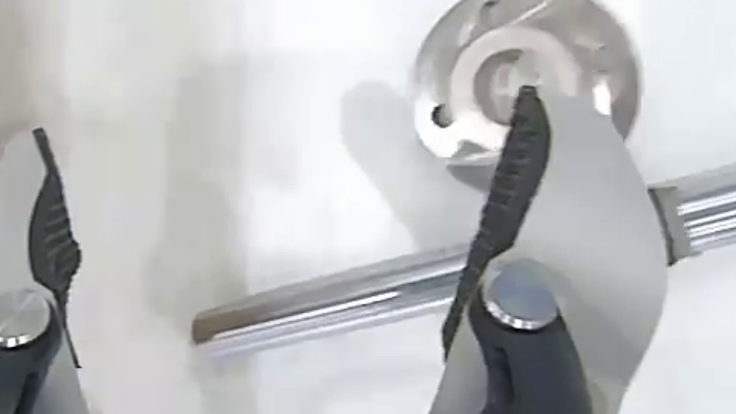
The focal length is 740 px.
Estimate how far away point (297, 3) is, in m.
0.227
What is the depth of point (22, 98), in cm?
27.4
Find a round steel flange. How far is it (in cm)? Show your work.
Position in the image: (510, 35)
Opposite edges: (413, 108), (626, 37)
Size in pixels = √((626 − 413)² + (108 − 37)²) = 225 px
Actual size ≈ 5.9 cm
Distance = focal length × actual size ÷ size in pixels = 740 × 5.9 ÷ 225 = 19.4 cm
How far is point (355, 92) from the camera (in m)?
0.219
